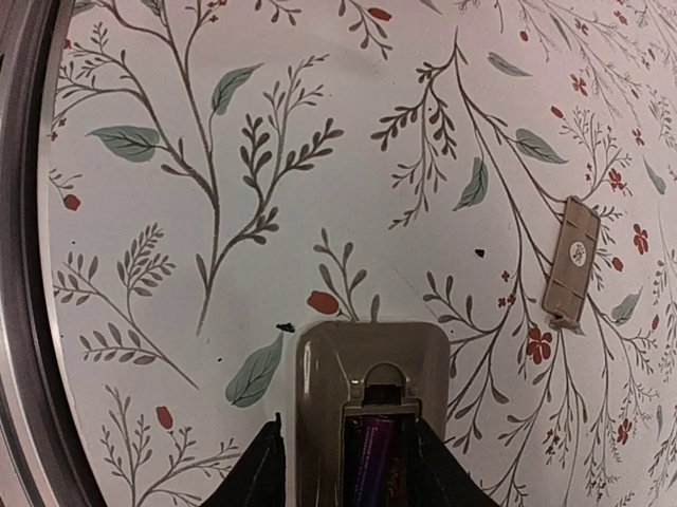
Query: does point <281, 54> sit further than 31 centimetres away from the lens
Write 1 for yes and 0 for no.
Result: 0
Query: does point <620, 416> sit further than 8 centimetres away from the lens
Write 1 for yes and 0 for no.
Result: 1
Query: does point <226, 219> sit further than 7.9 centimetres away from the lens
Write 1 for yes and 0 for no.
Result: 1
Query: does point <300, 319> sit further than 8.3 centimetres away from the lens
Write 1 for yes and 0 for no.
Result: 1
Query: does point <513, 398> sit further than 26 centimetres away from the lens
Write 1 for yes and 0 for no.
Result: 0
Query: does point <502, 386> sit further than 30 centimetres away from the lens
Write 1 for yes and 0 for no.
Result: 0
